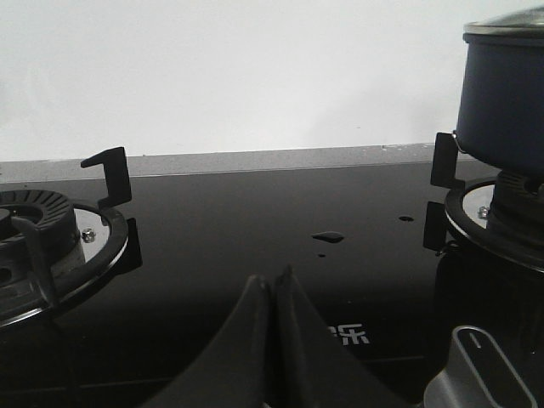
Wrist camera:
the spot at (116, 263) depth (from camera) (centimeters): 30.7
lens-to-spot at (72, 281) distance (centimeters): 27.4
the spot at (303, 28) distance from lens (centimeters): 50.0
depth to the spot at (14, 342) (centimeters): 23.5
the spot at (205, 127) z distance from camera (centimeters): 53.4
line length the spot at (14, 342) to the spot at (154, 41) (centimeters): 36.1
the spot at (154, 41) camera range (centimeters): 48.9
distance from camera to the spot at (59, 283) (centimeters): 27.0
